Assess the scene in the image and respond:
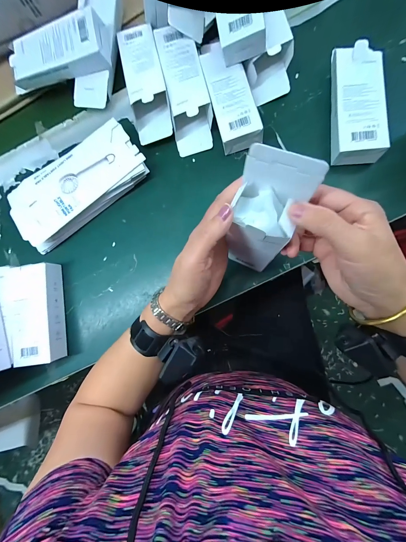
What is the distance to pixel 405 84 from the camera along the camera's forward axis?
1.197 feet

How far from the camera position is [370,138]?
323 millimetres

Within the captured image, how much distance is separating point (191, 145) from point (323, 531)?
473 mm

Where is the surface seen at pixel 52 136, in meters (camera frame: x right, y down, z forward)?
(-0.291, -0.260, 0.432)

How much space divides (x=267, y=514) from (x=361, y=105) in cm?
48.3

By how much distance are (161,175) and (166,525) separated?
427 millimetres

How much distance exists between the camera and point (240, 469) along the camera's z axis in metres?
0.171

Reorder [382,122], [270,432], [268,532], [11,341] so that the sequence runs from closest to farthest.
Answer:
[268,532] < [270,432] < [382,122] < [11,341]

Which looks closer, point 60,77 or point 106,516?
point 106,516

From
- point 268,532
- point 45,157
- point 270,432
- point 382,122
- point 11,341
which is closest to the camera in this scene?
point 268,532

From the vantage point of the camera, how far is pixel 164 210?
15.69 inches

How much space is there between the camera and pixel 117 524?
0.147m

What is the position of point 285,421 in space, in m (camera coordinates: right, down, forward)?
(0.079, 0.144, 0.213)

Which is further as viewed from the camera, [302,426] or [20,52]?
[20,52]

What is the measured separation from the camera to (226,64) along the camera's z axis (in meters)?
0.364

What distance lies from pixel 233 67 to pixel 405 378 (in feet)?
1.649

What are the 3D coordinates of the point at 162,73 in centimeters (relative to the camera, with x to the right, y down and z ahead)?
(-6.8, -33.0, 37.4)

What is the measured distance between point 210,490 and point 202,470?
13 millimetres

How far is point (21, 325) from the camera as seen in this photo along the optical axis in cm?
36.5

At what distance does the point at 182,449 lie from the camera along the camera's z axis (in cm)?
18.2

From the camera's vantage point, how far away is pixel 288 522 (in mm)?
139

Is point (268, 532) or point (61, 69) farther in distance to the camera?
point (61, 69)

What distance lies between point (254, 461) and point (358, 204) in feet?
0.757
